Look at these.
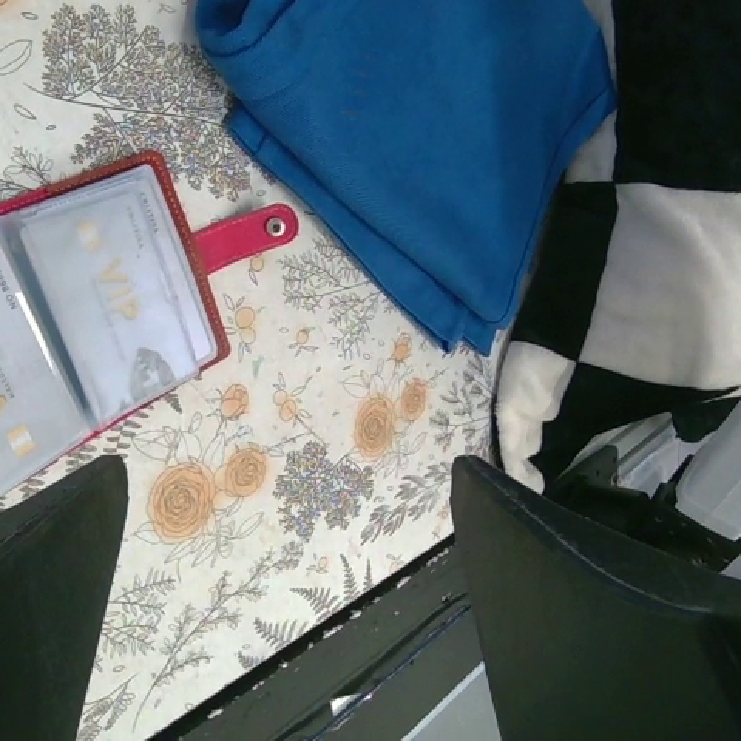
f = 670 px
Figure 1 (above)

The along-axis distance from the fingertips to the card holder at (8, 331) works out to 9.4 cm.
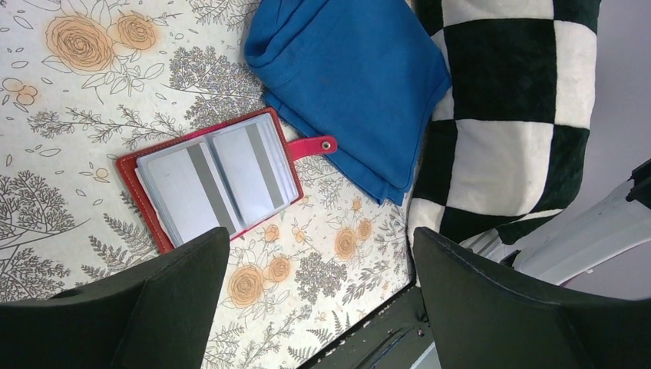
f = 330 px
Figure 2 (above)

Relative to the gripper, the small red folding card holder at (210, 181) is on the left.
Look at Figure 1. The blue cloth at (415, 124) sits 37.7 cm from the camera.
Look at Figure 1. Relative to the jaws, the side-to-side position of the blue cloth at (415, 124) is 6.7 cm right.
